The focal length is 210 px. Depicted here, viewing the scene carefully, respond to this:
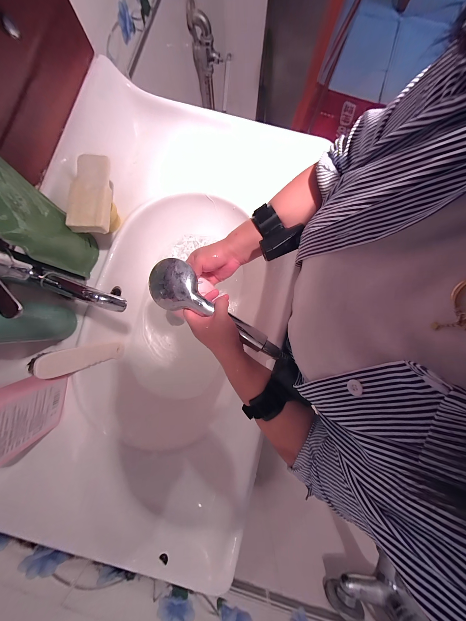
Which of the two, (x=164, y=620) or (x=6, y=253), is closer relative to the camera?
(x=6, y=253)

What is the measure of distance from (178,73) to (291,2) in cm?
64.5

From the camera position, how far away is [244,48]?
984 mm

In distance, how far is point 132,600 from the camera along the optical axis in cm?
29.2

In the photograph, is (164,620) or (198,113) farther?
(198,113)

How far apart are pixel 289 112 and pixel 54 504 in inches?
93.05

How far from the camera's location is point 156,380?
486mm

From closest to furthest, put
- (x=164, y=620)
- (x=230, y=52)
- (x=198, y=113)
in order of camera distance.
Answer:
(x=164, y=620) < (x=198, y=113) < (x=230, y=52)

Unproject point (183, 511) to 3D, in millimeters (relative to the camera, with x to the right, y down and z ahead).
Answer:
(-87, 353, 361)

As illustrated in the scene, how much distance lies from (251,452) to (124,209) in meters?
0.531

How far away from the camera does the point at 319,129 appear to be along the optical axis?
1.446m

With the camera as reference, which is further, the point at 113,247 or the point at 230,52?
the point at 230,52

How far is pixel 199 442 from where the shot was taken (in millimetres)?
390

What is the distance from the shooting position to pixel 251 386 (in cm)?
29.6

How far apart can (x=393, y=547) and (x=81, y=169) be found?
576mm

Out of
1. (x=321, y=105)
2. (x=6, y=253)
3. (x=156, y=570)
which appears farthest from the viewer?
(x=321, y=105)

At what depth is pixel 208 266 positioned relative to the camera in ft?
1.149

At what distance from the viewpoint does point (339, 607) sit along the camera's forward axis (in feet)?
1.234

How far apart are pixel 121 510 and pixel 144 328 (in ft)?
1.133

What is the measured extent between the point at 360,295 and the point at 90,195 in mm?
433

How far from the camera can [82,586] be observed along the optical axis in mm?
290

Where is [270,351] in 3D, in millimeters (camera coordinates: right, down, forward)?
(63, 69, 342)

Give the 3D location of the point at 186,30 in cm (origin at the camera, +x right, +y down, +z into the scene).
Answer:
(-15.7, -94.1, 69.0)
